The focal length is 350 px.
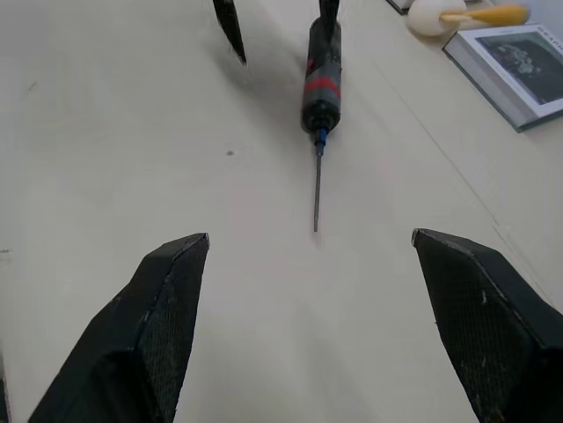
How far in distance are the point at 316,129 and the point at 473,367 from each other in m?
0.260

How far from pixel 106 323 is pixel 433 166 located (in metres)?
0.363

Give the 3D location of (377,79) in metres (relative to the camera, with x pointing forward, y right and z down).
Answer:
(0.407, 0.119, -0.152)

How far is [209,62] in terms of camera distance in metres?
0.319

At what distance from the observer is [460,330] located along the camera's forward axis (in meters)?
0.076

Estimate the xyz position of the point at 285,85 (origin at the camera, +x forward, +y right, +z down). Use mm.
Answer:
(337, 9, -120)

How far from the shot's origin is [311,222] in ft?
0.878

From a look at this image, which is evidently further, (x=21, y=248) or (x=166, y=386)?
(x=21, y=248)

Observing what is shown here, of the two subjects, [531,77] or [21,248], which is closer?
[21,248]

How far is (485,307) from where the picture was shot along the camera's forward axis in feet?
0.222

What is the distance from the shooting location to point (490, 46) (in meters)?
0.486

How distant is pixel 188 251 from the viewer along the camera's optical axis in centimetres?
8.4

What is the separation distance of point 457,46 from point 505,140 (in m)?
0.155

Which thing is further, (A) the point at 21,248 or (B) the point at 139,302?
(A) the point at 21,248

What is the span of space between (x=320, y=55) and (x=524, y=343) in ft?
1.045

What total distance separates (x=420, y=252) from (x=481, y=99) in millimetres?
459

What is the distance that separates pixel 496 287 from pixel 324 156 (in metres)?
0.250

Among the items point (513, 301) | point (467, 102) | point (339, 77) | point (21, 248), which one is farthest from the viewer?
point (467, 102)

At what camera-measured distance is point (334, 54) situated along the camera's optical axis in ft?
1.094

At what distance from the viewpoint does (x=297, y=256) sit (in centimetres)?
24.8

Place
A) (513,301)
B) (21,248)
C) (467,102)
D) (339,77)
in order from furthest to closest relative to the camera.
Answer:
(467,102), (339,77), (21,248), (513,301)

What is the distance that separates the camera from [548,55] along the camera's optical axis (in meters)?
0.524

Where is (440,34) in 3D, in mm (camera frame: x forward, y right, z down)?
(495, 234, -250)
